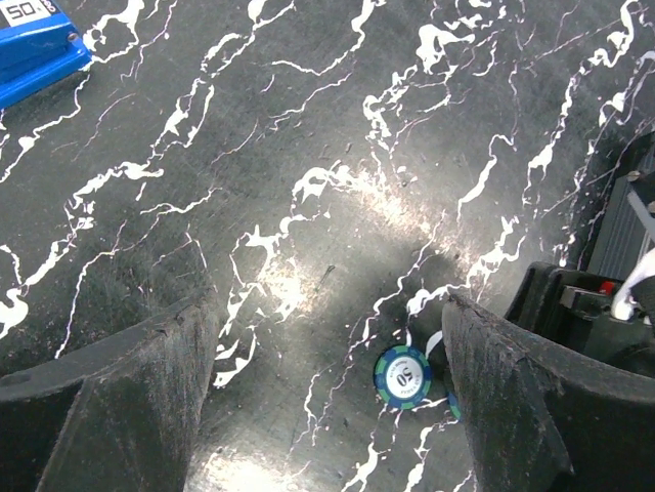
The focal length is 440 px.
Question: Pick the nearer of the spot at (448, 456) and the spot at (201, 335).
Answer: the spot at (201, 335)

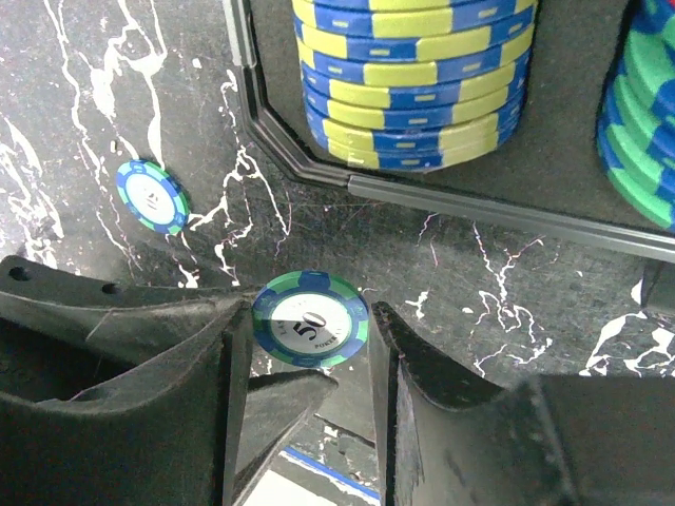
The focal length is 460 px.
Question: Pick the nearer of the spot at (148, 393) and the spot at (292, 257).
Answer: the spot at (148, 393)

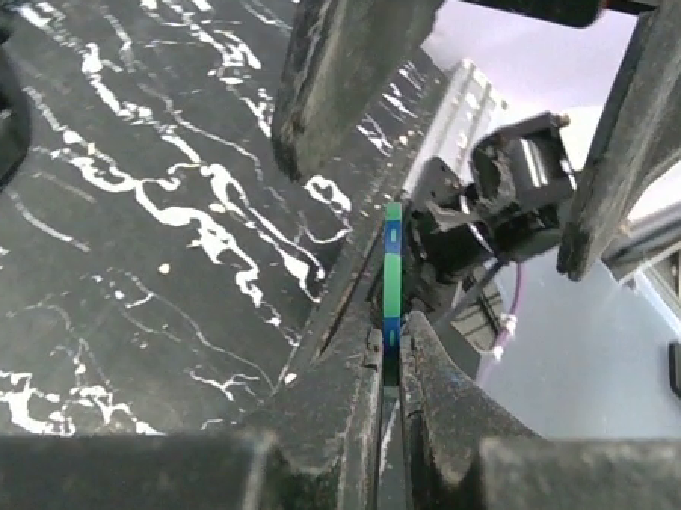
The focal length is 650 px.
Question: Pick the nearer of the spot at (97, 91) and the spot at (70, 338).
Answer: the spot at (70, 338)

